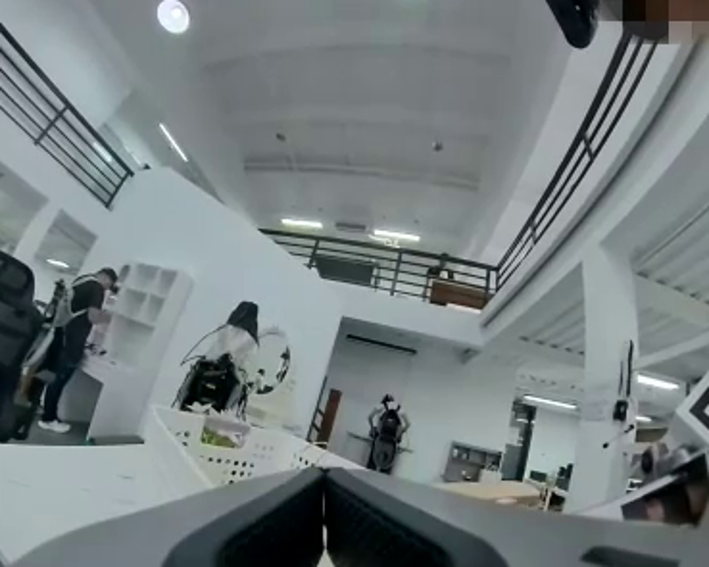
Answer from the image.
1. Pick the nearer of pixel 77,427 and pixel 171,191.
Pixel 77,427.
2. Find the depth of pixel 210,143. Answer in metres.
5.44 metres.
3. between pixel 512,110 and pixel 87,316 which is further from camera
Pixel 512,110.
